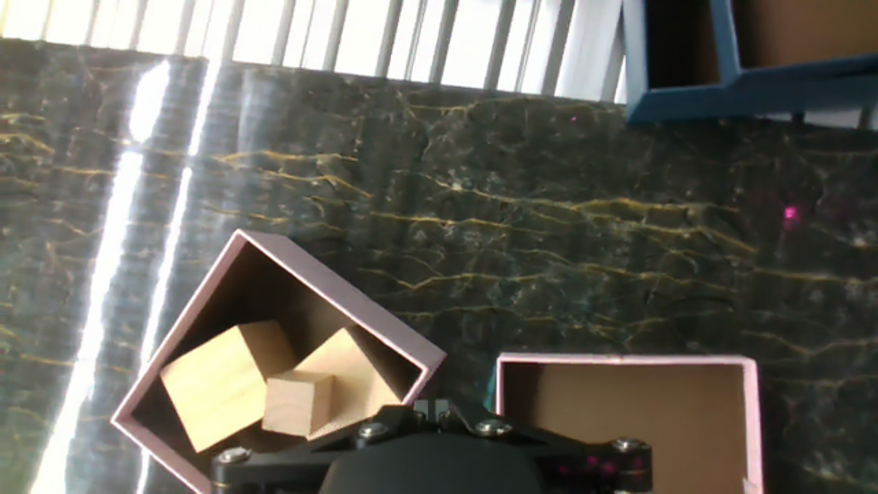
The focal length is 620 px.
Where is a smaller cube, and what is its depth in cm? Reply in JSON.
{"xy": [298, 404], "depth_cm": 35.1}
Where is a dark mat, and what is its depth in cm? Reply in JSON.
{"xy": [549, 247], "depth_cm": 42.4}
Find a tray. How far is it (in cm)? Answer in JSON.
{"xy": [624, 426], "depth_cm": 40.7}
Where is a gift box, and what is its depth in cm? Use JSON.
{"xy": [749, 369], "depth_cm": 38.0}
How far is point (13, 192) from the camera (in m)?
0.49
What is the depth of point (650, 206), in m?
0.41
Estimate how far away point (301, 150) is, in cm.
45.5
